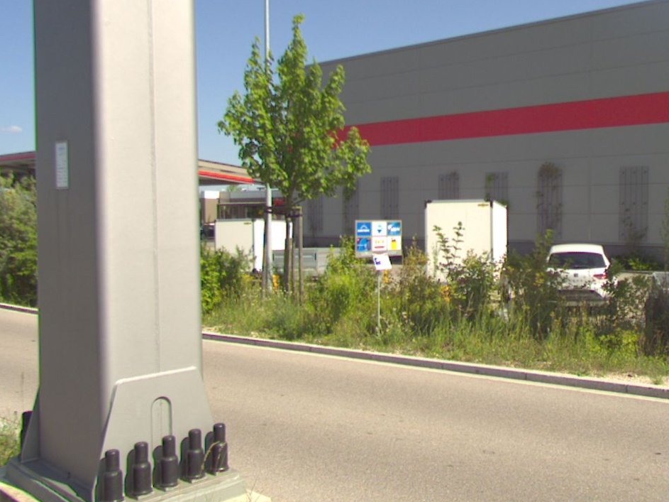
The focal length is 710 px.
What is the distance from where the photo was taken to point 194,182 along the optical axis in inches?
136

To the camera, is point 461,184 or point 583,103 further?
point 461,184

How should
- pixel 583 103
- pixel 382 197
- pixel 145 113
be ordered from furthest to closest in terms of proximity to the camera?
pixel 382 197 → pixel 583 103 → pixel 145 113

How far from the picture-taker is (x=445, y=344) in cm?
905

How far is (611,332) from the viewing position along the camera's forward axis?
329 inches

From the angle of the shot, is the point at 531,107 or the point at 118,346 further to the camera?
the point at 531,107

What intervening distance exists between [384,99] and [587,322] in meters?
23.5

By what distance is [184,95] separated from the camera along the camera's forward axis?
136 inches

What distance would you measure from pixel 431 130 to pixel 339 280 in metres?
19.5

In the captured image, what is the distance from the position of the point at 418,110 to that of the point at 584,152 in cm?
803

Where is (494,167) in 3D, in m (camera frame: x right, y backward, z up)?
(6.30, -27.31, 3.17)

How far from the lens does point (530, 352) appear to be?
316 inches

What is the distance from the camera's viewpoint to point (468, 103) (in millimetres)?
28119

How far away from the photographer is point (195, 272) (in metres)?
3.52

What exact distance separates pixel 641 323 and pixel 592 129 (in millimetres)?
17386

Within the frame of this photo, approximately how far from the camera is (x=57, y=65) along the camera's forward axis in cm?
345

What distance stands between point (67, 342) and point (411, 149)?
20.6 metres

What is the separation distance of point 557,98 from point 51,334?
19.0 m

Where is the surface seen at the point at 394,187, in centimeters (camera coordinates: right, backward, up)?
(266, -3113, 275)

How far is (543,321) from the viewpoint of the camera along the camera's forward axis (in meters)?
9.32

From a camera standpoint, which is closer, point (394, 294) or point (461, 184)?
point (394, 294)

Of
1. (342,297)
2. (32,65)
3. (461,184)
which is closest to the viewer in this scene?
(32,65)

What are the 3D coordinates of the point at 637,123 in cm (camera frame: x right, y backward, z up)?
(1038, -2300, 427)
